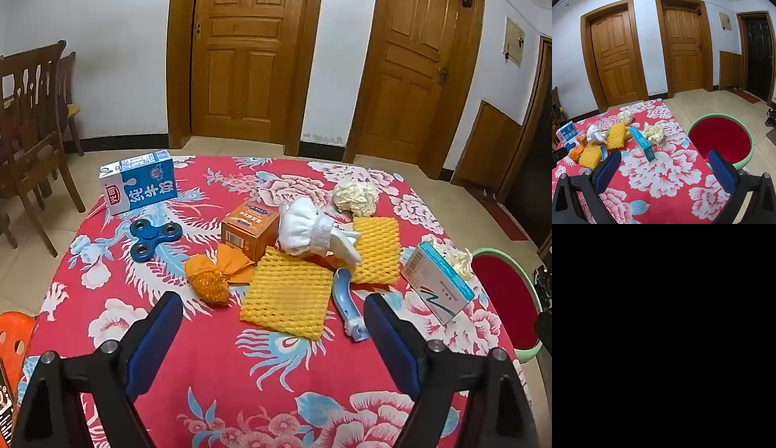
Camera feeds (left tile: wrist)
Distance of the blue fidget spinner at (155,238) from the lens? 27.0 centimeters.
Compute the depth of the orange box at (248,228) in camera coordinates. 24.4 centimeters.
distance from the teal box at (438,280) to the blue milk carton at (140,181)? 38.6 centimeters.
